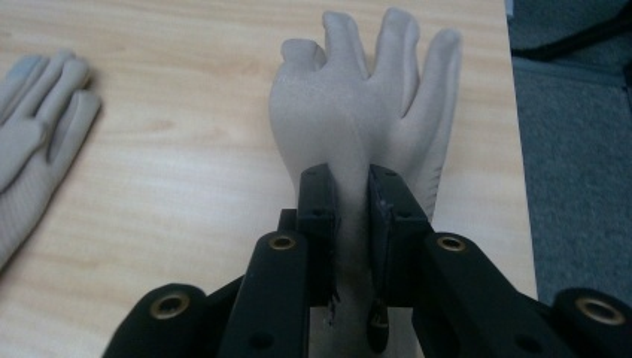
Query: What distance separates the surface at (279, 205) from the camera?
Result: approximately 186 mm
Query: The surface at (546, 39) is further than the surface at (17, 318) by how much?
Result: approximately 962 mm
Query: What's the depth to the surface at (389, 302)?
Result: approximately 81 mm
Query: how far away is the surface at (91, 154) from the camera in this shot
Result: approximately 205 mm
Query: What is the distance between the camera and the surface at (541, 221)?
Result: approximately 821 mm
Query: If I'm looking through this camera, how far away is the surface at (69, 26)?
Result: approximately 266 mm
